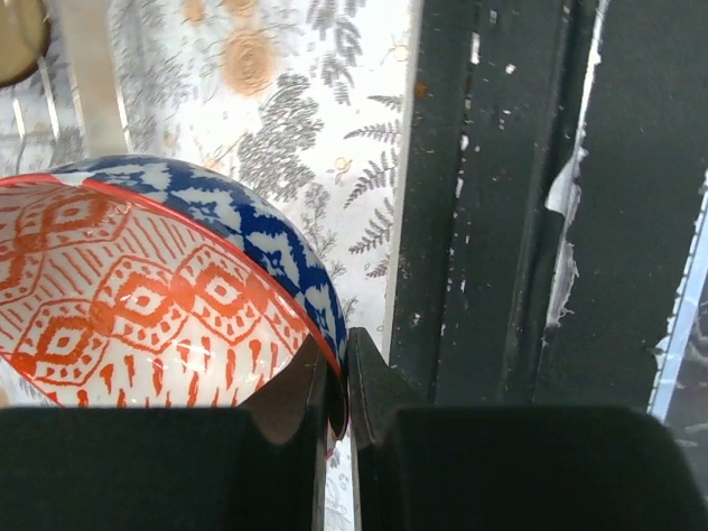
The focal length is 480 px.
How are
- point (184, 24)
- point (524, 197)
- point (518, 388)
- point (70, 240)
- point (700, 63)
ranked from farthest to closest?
1. point (184, 24)
2. point (518, 388)
3. point (524, 197)
4. point (700, 63)
5. point (70, 240)

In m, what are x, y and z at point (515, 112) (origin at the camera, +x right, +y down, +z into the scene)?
(0.085, -0.081, 0.255)

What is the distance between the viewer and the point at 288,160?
318mm

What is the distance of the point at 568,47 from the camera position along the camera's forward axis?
23.8 centimetres

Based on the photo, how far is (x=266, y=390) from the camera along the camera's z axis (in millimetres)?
92

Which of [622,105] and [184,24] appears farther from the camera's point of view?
[184,24]

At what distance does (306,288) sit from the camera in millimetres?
109

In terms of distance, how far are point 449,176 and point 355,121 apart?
0.218 ft

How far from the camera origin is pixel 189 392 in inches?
6.74

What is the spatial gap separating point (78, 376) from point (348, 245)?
186 millimetres

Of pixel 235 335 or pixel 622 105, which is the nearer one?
pixel 235 335

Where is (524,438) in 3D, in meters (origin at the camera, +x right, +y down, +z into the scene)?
(0.012, 0.012, 0.033)

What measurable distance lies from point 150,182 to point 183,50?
0.270 meters

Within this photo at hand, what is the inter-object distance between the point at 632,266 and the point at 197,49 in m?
0.299

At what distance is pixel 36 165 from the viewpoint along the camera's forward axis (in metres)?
0.420

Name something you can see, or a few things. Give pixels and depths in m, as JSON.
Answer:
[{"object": "red-patterned white bowl", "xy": [124, 288], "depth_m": 0.161}]

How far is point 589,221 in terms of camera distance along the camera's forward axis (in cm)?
25.1

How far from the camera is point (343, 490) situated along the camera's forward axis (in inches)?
14.64
